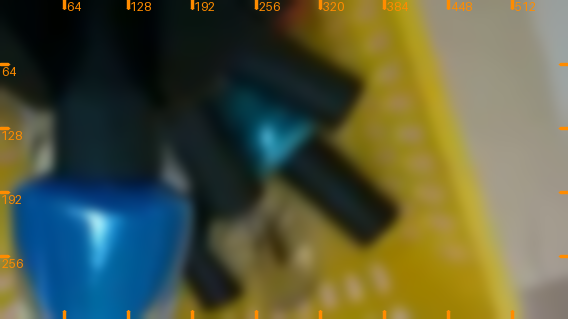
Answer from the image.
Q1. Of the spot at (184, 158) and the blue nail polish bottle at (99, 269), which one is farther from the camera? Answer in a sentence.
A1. Between the spot at (184, 158) and the blue nail polish bottle at (99, 269), the one that lies farther from the camera is the spot at (184, 158).

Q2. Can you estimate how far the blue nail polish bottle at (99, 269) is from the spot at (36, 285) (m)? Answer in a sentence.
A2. The distance separating the spot at (36, 285) and the blue nail polish bottle at (99, 269) is roughly 0.012 m.

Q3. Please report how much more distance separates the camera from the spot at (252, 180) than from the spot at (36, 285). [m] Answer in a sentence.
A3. The offset in depth of the spot at (252, 180) relative to the spot at (36, 285) is 0.076 m.

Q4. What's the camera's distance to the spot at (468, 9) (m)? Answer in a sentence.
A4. The estimated depth of the spot at (468, 9) from the camera is 0.199 m.

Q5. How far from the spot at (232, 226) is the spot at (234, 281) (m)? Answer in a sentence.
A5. Between the spot at (234, 281) and the spot at (232, 226), the distance is 0.014 m.

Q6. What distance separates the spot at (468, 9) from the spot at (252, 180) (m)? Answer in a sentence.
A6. Going straight from the spot at (468, 9) to the spot at (252, 180) covers 0.075 m.

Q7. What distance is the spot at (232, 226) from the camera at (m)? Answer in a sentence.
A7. The z-distance from the camera to the spot at (232, 226) is 0.176 m.

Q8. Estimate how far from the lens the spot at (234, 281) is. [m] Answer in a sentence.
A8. From the look of it, the spot at (234, 281) is 0.179 m from the camera.

